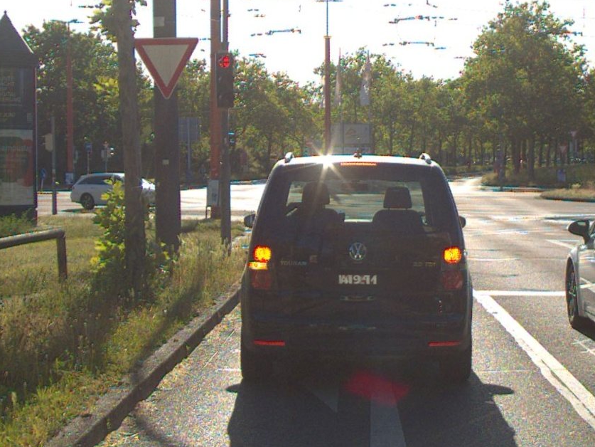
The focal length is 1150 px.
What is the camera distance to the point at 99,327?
981 cm

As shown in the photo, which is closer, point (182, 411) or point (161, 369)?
point (182, 411)

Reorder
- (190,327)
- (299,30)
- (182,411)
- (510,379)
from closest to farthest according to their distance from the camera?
(182,411) → (510,379) → (190,327) → (299,30)

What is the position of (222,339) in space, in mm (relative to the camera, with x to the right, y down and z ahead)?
(-681, 1009, 10622)

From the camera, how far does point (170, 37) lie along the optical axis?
14.5 metres

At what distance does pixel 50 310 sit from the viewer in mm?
9938

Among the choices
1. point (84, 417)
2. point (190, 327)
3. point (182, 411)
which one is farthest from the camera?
point (190, 327)

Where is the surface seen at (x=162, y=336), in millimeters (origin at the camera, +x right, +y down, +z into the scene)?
(-1121, 893, 9708)

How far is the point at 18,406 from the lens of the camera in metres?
6.91

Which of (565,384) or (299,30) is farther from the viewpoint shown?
(299,30)

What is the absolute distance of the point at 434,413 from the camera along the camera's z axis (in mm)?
7455

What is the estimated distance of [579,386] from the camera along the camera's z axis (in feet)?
27.1

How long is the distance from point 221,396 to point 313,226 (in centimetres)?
207

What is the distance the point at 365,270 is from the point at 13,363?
7.90 ft

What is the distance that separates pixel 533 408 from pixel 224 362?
9.40ft

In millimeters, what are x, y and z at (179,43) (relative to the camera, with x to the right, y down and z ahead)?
(-1484, -2173, 14522)

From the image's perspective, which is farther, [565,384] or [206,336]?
[206,336]

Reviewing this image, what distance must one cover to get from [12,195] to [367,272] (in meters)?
23.7

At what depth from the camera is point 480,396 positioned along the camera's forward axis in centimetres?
794

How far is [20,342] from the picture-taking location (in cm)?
785

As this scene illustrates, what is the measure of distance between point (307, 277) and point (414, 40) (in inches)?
1148

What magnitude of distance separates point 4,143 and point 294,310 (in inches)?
926

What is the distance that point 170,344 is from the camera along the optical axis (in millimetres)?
9499
